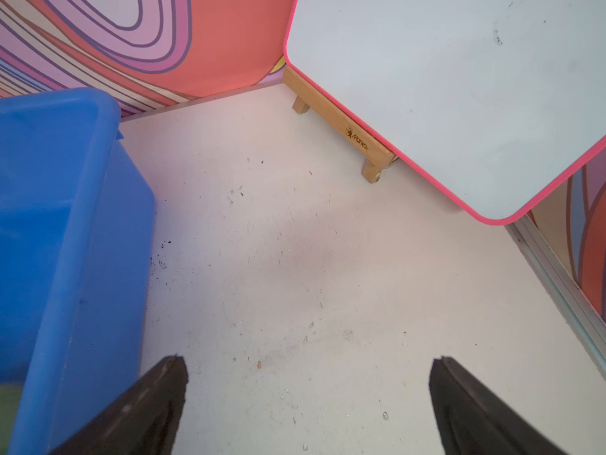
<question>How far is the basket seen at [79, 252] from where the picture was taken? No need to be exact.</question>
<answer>7 inches</answer>
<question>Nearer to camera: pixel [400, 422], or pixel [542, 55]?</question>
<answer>pixel [542, 55]</answer>
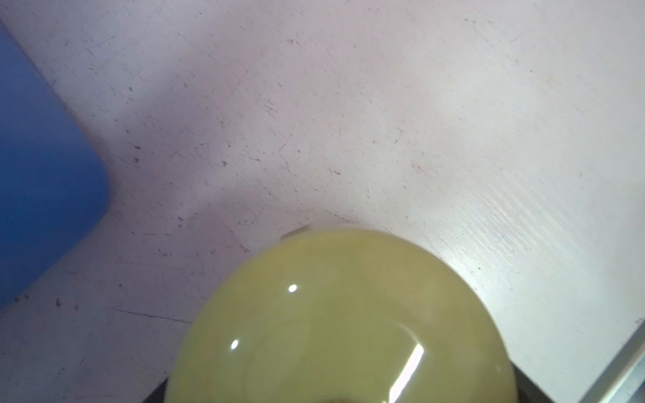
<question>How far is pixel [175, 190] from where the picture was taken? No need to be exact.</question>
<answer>6 inches</answer>
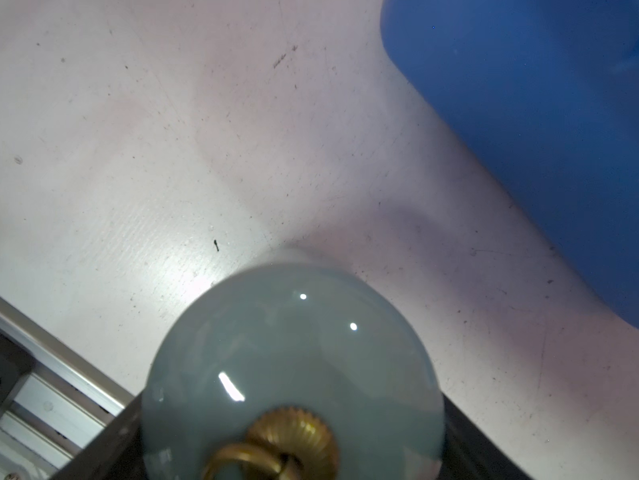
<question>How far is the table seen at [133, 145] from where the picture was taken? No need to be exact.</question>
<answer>6 inches</answer>
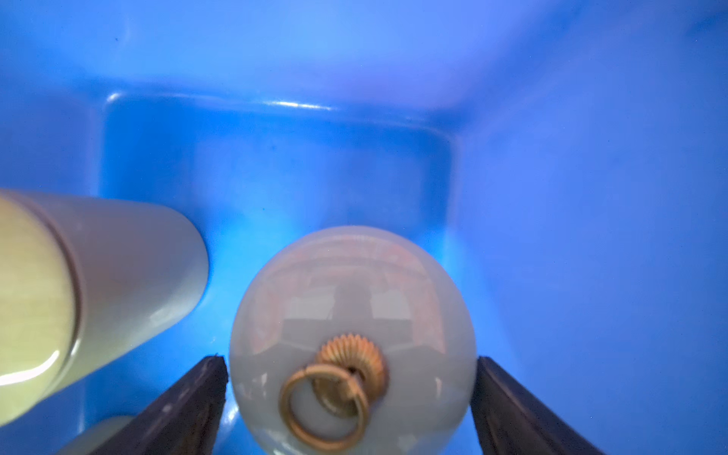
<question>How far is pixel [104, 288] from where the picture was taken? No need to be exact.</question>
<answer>4 inches</answer>
